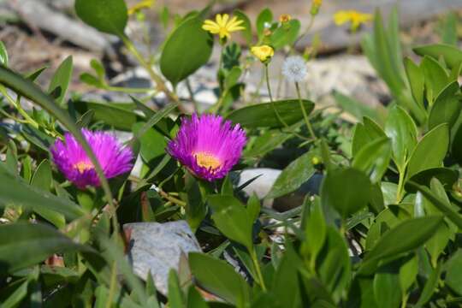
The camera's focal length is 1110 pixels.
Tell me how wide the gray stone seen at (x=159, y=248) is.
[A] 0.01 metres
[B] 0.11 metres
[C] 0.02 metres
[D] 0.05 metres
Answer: [D] 0.05 metres
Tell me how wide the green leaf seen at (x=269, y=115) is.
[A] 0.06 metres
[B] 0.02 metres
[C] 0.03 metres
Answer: [B] 0.02 metres
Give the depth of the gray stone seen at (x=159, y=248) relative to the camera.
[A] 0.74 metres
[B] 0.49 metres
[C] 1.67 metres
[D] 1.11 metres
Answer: [A] 0.74 metres
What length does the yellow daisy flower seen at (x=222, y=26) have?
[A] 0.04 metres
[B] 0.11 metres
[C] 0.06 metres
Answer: [A] 0.04 metres
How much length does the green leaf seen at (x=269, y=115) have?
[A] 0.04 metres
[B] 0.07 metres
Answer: [B] 0.07 metres
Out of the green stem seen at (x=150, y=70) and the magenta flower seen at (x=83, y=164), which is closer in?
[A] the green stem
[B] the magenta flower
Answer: [B] the magenta flower
